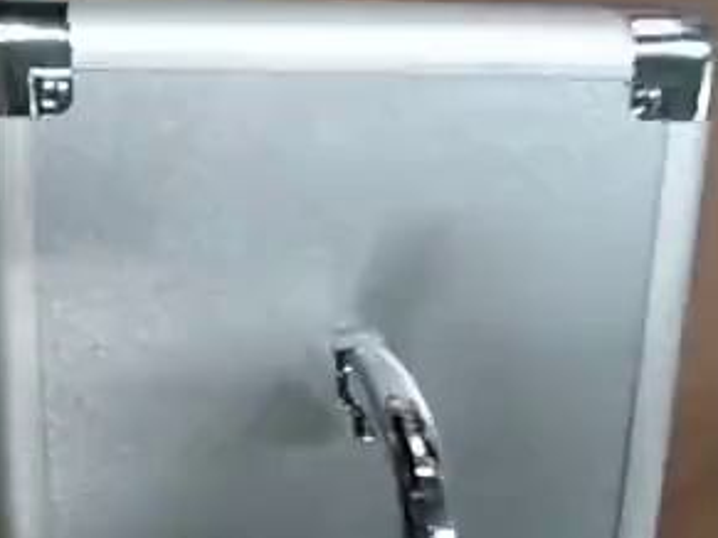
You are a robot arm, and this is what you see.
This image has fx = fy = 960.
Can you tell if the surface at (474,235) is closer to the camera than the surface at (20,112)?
no
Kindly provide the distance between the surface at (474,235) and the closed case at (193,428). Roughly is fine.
approximately 7 cm
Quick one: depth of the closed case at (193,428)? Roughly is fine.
approximately 20 cm
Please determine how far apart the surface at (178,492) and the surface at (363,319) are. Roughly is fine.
approximately 5 cm
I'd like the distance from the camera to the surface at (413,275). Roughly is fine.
approximately 20 cm
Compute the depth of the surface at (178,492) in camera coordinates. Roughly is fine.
approximately 20 cm
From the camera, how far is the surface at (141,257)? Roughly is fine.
approximately 19 cm
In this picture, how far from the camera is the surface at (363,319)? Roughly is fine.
approximately 20 cm
